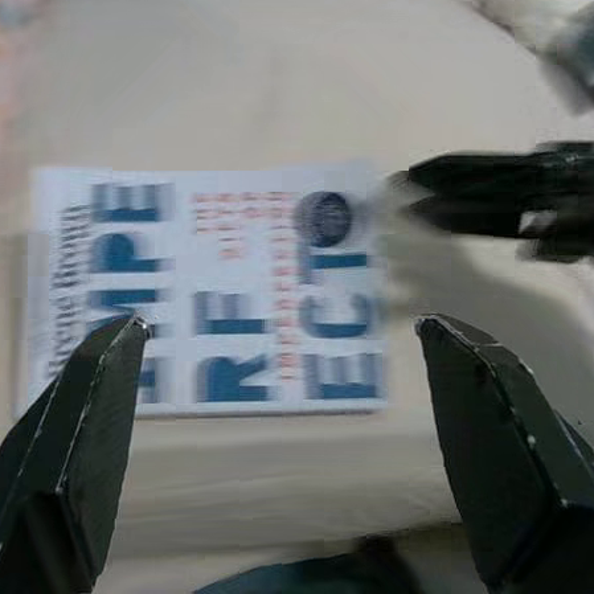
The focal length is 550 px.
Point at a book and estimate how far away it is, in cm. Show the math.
Position in the image: (214, 283)
Edge pixels: (27, 294), (381, 288)
Span in pixels = √((381 - 27)² + (294 - 288)²) = 354 px
Actual span ≈ 20.3 cm
Depth = focal length × actual span / span in pixels = 550 × 20.3 / 354 = 31.5 cm
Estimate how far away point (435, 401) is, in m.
0.10
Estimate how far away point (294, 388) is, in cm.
30.0
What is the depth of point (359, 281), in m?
0.32
